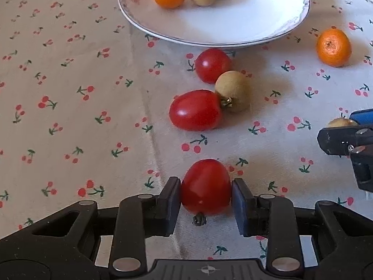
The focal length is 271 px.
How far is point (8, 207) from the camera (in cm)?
15.7
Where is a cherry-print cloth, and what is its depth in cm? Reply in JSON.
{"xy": [46, 80], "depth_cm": 21.4}
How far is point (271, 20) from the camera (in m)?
0.247
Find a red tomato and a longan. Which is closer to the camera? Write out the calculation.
Red tomato: pixel (206, 187), depth: about 14.4 cm
Longan: pixel (233, 90), depth: about 18.8 cm
Compare the depths: 14.4 < 18.8
Closer: red tomato
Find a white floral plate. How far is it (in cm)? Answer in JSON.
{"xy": [256, 19], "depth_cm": 25.2}
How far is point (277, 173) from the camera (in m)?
0.185
